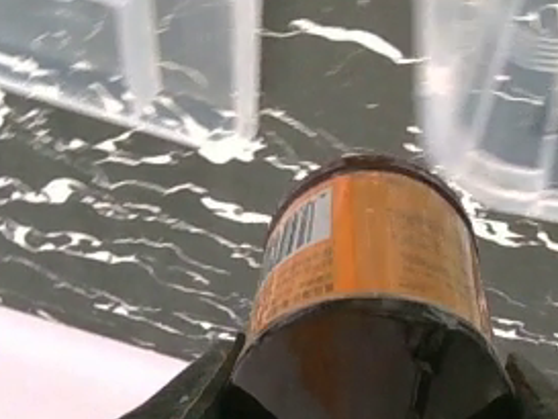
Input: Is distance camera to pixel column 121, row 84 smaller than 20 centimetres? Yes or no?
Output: No.
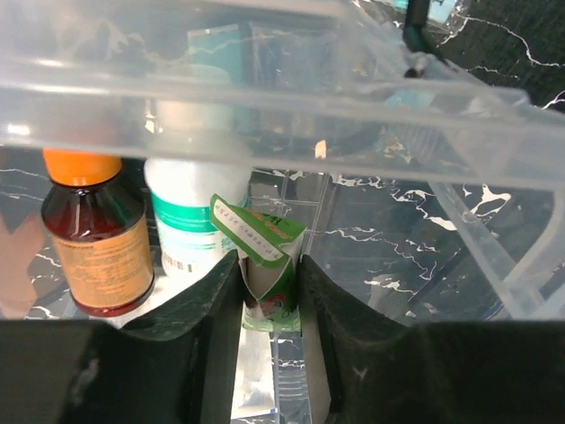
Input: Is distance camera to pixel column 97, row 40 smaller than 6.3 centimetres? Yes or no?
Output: No.
